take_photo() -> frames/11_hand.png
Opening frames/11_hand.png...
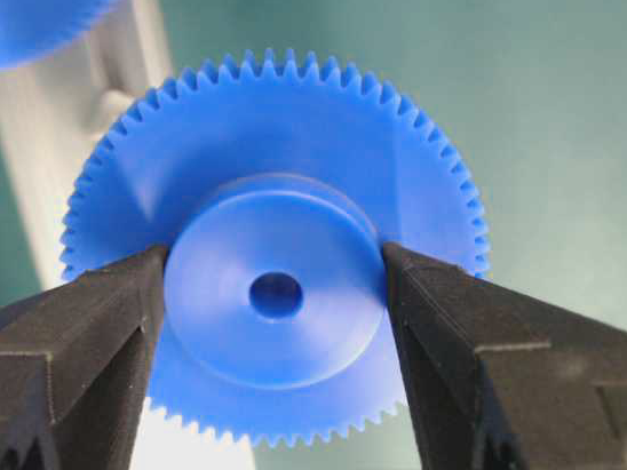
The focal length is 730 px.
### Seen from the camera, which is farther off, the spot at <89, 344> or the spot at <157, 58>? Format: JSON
{"result": "spot at <157, 58>"}

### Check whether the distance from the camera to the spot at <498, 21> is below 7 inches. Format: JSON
{"result": false}

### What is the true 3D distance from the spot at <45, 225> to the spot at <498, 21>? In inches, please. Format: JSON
{"result_in": 7.7}

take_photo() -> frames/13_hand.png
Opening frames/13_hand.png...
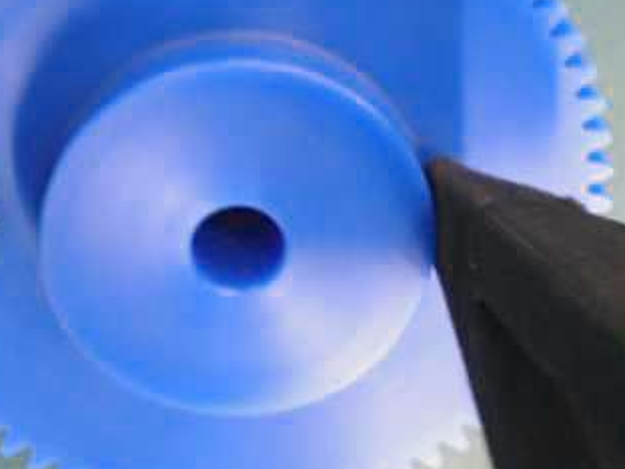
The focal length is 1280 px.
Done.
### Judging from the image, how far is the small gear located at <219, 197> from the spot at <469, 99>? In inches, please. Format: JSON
{"result_in": 1.4}

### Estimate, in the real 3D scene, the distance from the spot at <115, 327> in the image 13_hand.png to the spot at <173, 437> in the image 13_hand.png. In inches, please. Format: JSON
{"result_in": 1.0}

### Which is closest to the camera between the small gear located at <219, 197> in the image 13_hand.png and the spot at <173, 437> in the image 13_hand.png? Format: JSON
{"result": "small gear located at <219, 197> in the image 13_hand.png"}

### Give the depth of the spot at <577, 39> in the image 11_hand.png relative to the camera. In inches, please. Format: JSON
{"result_in": 10.9}

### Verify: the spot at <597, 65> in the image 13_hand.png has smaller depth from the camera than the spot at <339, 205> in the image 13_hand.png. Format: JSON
{"result": false}

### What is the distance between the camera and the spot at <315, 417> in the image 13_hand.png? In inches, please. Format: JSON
{"result_in": 7.2}

